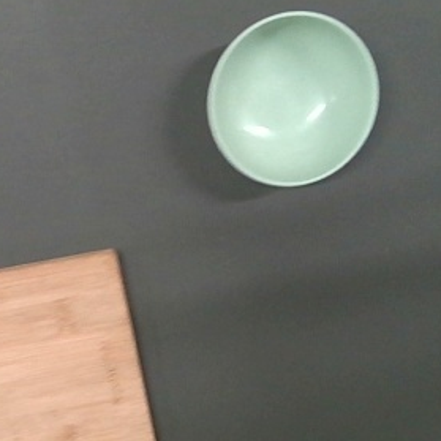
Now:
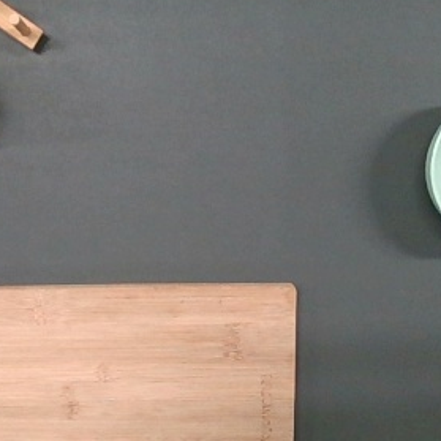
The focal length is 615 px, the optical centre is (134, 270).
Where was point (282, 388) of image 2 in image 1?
[122, 350]
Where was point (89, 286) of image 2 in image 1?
out of view
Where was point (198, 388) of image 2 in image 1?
[42, 365]
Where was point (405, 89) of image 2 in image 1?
[185, 33]
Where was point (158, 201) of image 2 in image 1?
out of view
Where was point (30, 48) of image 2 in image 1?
out of view
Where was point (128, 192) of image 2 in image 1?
out of view
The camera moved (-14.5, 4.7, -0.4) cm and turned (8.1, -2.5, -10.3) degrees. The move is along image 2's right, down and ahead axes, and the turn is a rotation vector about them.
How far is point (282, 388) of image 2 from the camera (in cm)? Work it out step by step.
In image 1: (122, 350)
Lens distortion: small
Corrected for the turn = (122, 350) rotated by (-8.1, 2.5, 10.3) degrees = (126, 439)
Disparity in x = 126 − 282 = -156 px
Pixels from centre = 126 − 134 = -8 px
Depth = (focal length × move right − pixels from centre × move ahead) ÷ disparity = (615 × (-14.5) − (-8) × (-0.4)) ÷ (-156) = (-8917.5 − 3.2) ÷ (-156) = -8920.7 ÷ (-156) = 57.2 cm
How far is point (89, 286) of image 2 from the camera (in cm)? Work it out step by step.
In image 1: out of view, so can't triangulate
Depth by eye ≈ 57.2 cm
